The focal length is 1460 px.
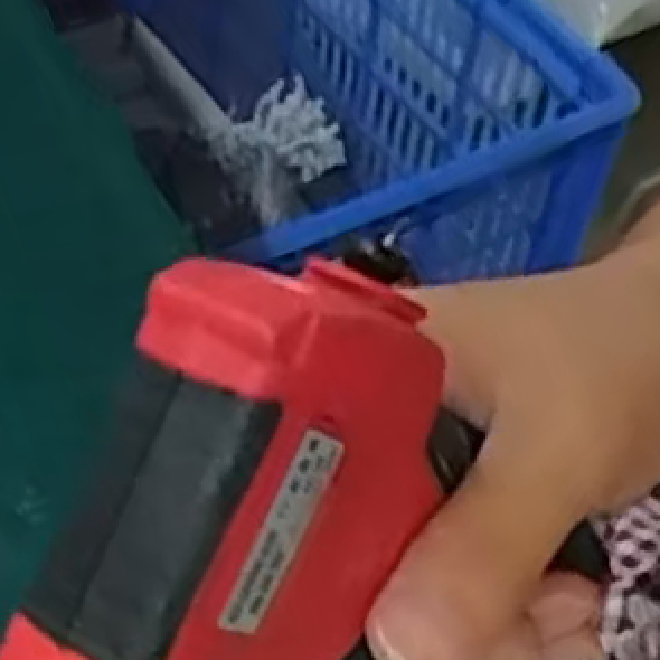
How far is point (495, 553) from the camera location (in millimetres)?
244

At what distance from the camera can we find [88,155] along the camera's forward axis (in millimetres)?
470

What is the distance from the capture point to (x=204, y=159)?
1.27 metres

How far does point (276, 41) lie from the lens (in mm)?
1279

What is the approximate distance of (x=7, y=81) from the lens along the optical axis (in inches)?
18.43

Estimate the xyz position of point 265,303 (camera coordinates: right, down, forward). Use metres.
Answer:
(-0.009, -0.004, 0.209)

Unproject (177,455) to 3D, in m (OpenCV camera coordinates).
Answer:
(-0.022, 0.018, 0.206)

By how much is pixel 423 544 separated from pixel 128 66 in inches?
56.12

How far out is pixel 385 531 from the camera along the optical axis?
0.793 ft

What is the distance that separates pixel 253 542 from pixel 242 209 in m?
1.11

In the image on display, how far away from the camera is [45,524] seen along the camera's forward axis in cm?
36.2

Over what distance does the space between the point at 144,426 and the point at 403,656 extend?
0.06 metres

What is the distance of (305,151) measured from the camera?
3.981 feet

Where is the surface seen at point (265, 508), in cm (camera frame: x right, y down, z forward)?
(-0.9, 2.6, 21.0)

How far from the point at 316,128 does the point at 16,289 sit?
823 millimetres

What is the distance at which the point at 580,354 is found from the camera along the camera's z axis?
0.28 m
